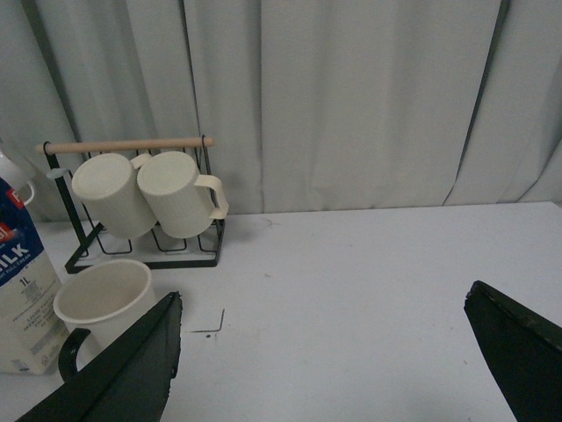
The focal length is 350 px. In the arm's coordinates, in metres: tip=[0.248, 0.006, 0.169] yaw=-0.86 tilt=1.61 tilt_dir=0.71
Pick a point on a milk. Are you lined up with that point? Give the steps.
Milk: at (22, 291)
Spot straight below the gripper: below the picture
Error right in the picture ~ -0.254 m
Error up in the picture ~ 0.174 m
Picture right, in the arm's axes = (cos(yaw), sin(yaw)) = (cos(-0.86), sin(-0.86)) = (0.652, -0.758)
Picture up, in the arm's axes = (-sin(yaw), cos(yaw)) = (0.758, 0.652)
Move = error right * picture right + error up * picture up = -0.254 * (0.652, -0.758) + 0.174 * (0.758, 0.652) = (-0.034, 0.306) m
New position = tip + move = (0.248, 0.006) + (-0.034, 0.306) = (0.214, 0.312) m
Length of the move = sqrt((-0.034)**2 + 0.306**2) = 0.308 m
Lined up (within 0.02 m)? 0.308 >= 0.02, so no
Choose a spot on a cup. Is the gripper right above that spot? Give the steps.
Cup: at (97, 303)
Spot straight below the gripper: below the picture
Error right in the picture ~ -0.226 m
Error up in the picture ~ 0.228 m
Picture right, in the arm's axes = (cos(yaw), sin(yaw)) = (cos(-0.86), sin(-0.86)) = (0.652, -0.758)
Picture up, in the arm's axes = (-sin(yaw), cos(yaw)) = (0.758, 0.652)
Move = error right * picture right + error up * picture up = -0.226 * (0.652, -0.758) + 0.228 * (0.758, 0.652) = (0.025, 0.320) m
New position = tip + move = (0.248, 0.006) + (0.025, 0.320) = (0.273, 0.326) m
Length of the move = sqrt(0.025**2 + 0.320**2) = 0.321 m
Lined up (within 0.02 m)? 0.321 >= 0.02, so no
